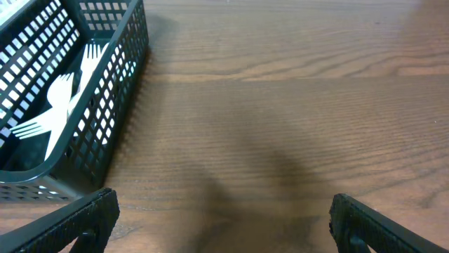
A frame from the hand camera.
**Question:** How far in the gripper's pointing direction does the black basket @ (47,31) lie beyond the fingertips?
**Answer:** 0.238 m

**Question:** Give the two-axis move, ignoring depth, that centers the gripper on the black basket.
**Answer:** left: 0.226 m and up: 0.060 m

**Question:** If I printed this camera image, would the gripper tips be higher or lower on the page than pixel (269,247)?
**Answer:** higher

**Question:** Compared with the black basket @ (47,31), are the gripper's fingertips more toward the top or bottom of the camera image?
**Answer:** bottom

